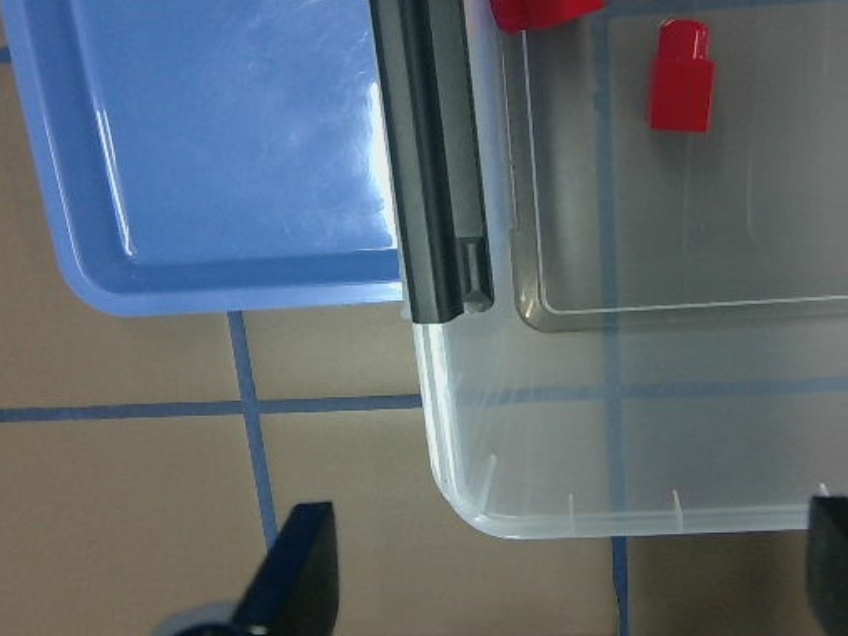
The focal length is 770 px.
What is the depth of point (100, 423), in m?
0.524
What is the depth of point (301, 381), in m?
0.507
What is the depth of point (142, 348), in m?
0.507
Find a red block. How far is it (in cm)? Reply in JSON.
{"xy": [681, 75], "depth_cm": 40.2}
